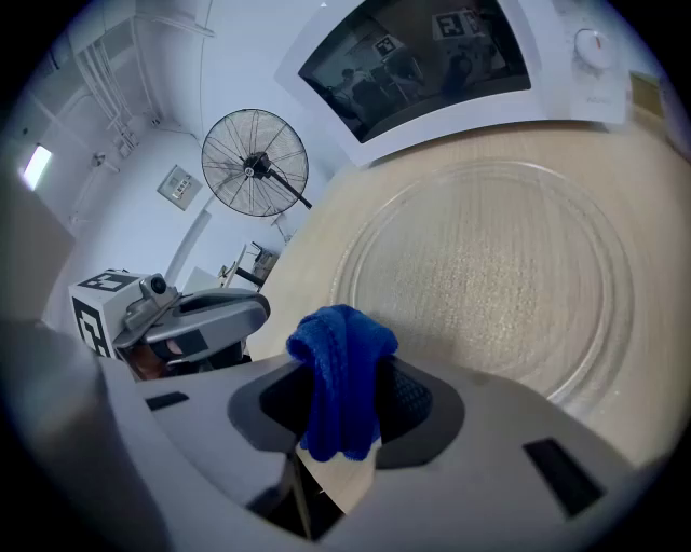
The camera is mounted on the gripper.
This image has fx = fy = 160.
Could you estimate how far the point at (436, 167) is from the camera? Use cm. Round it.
About 18cm from the camera.
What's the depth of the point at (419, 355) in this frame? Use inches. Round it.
Estimated at 4in.
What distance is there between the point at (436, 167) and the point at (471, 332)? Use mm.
It's about 200mm.
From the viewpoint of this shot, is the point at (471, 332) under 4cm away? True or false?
false
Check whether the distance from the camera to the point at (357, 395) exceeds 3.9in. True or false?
false
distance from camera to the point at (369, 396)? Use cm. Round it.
Looks like 7cm.
